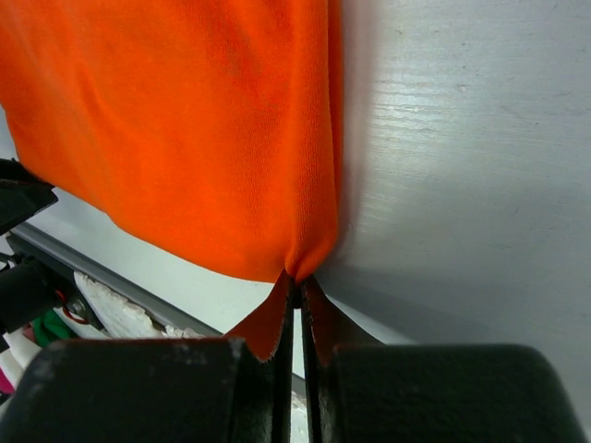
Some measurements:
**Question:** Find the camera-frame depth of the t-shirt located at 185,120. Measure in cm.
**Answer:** 13.6 centimeters

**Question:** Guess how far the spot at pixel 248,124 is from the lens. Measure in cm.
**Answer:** 11.9 centimeters

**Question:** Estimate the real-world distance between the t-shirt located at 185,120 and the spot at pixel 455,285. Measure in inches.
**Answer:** 4.3 inches

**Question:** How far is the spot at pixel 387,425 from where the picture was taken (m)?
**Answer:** 0.030 meters

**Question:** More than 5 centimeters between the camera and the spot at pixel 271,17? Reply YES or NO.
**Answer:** YES

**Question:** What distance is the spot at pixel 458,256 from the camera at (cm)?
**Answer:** 10.3 centimeters

